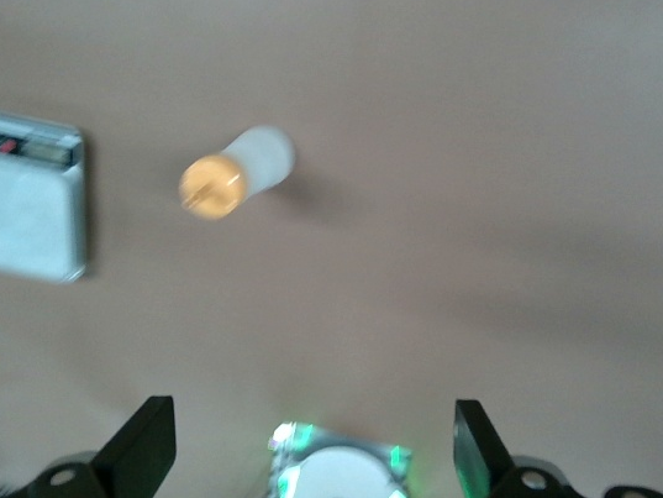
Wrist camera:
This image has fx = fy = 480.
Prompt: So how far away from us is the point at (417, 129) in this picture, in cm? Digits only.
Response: 53

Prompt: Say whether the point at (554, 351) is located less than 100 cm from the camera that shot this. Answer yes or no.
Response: Yes.

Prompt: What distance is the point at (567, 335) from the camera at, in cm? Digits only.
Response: 58

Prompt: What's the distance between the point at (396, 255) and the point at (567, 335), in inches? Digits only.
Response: 9

